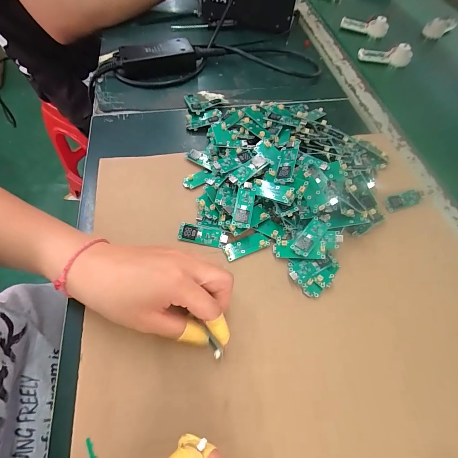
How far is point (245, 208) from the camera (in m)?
0.291
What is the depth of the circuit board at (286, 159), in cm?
30.2
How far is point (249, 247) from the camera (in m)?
0.291
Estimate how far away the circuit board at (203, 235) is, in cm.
29.6
